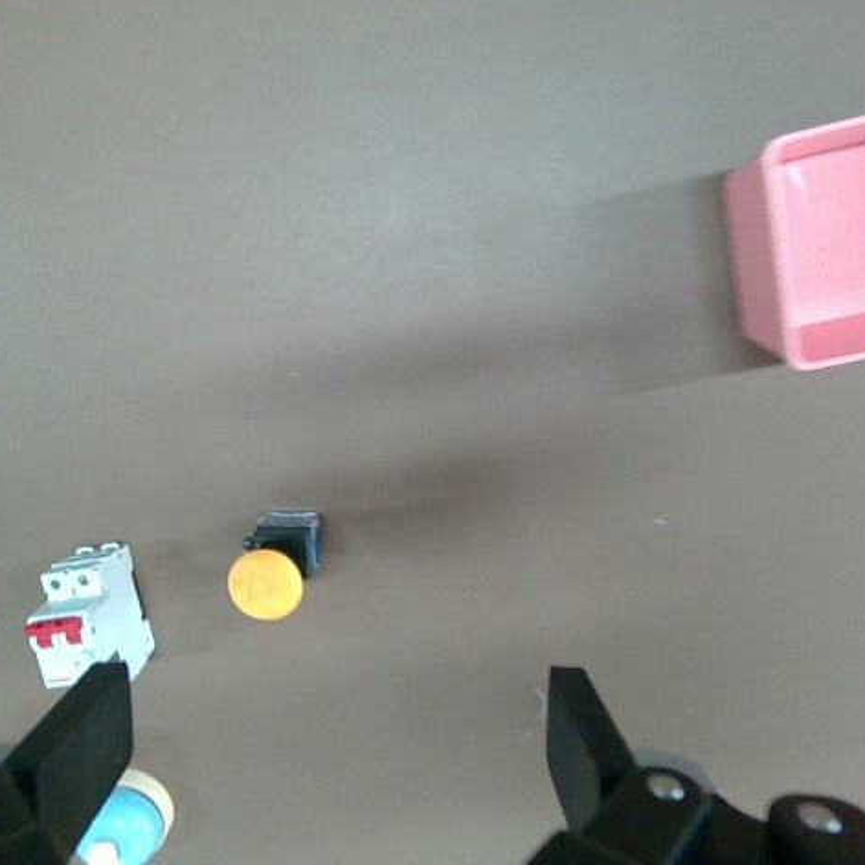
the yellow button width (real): 39 millimeters
